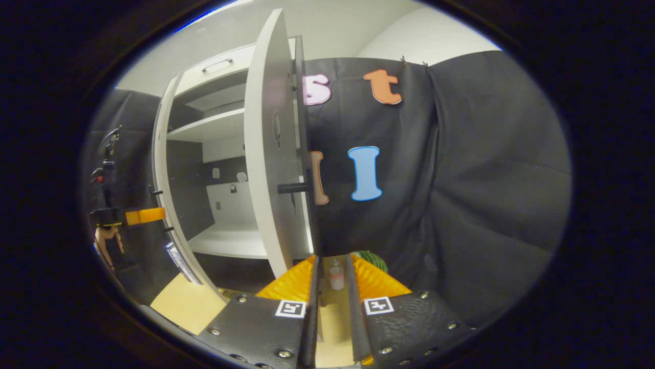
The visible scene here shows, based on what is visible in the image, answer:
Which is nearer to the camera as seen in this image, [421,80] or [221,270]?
[221,270]

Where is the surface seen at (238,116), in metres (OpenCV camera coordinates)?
(-0.244, -0.222, 0.356)

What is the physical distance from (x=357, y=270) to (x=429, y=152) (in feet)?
2.58

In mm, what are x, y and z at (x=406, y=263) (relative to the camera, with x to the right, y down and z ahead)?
(439, 485, 783)

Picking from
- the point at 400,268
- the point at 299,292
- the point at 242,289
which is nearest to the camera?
the point at 299,292

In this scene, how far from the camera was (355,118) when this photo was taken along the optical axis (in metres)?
0.65

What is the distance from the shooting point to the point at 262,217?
0.366ft

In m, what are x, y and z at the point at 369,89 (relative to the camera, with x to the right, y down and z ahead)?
(0.192, -0.543, 0.647)

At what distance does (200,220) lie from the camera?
51.8 cm

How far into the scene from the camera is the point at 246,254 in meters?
0.40

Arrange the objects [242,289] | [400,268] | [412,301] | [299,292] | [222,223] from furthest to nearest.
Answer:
[400,268] > [222,223] > [242,289] > [299,292] > [412,301]

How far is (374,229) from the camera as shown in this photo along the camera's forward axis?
0.72 meters

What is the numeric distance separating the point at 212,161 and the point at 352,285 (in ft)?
2.47

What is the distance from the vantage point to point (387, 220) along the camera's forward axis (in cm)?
71.7

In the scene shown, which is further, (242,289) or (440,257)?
(440,257)

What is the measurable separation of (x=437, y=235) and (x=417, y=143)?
529mm

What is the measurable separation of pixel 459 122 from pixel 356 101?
525 mm

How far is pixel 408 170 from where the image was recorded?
68.3 cm

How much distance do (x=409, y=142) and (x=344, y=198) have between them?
0.42m

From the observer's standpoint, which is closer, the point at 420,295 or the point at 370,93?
the point at 420,295

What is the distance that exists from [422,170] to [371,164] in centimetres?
26.9

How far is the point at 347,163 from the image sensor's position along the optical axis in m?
0.67

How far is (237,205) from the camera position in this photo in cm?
63.7
